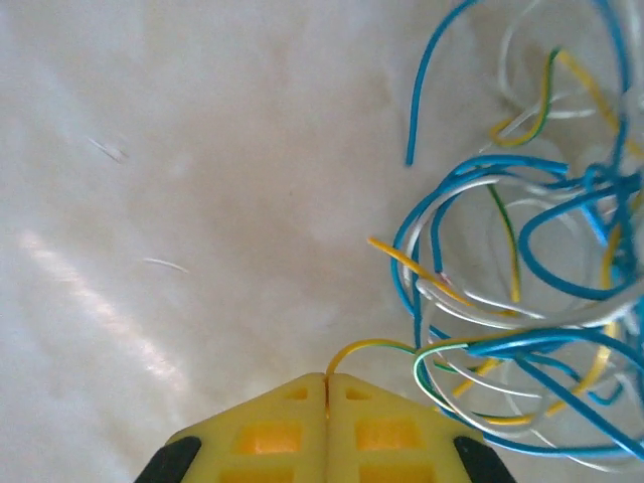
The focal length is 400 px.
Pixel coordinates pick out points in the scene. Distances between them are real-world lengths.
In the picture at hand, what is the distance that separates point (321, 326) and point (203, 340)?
0.033 meters

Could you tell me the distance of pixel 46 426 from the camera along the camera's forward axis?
0.107m

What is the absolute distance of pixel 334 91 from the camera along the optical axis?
109 millimetres

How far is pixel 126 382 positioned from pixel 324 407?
6.5 cm

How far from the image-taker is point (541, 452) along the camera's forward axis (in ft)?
0.377

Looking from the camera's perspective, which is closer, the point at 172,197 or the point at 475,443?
the point at 475,443

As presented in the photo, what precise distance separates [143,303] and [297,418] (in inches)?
2.35

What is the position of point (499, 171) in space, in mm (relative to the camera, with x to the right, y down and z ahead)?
(51, -21, 113)

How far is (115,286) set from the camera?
106 mm

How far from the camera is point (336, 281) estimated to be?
11.2 cm

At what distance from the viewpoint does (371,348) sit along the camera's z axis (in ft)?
0.377

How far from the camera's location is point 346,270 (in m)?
0.112

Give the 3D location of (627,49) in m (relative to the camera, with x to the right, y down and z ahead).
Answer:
(0.091, -0.058, 0.116)

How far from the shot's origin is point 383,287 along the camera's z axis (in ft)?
0.374

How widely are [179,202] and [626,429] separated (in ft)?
0.505
